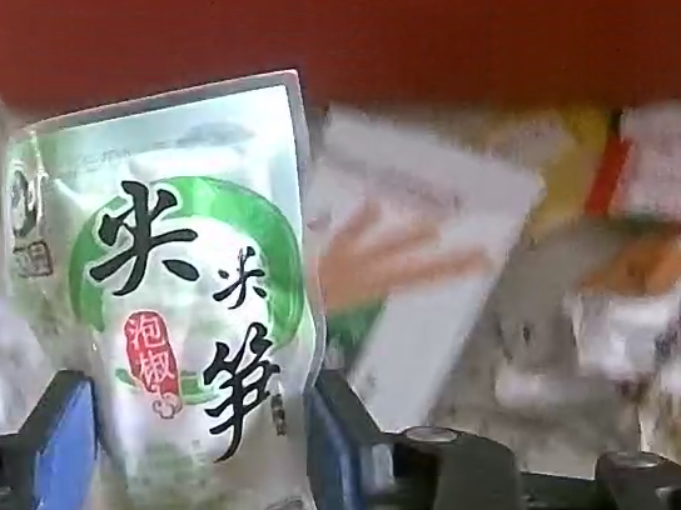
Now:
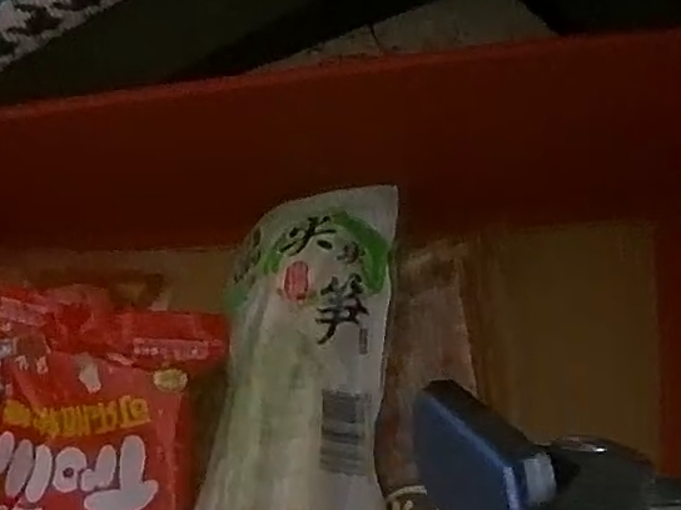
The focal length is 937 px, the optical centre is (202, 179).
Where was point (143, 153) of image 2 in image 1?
out of view
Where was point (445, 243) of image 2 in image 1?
out of view
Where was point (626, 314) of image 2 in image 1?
out of view
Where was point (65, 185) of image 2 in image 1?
out of view
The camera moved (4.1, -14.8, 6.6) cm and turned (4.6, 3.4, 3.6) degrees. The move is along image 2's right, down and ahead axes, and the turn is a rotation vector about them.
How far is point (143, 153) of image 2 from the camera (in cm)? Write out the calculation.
Same point in image 1: out of view, so can't triangulate
Depth by eye ~ 30.7 cm
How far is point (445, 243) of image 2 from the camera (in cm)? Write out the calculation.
Same point in image 1: out of view, so can't triangulate
Depth by eye ~ 28.0 cm
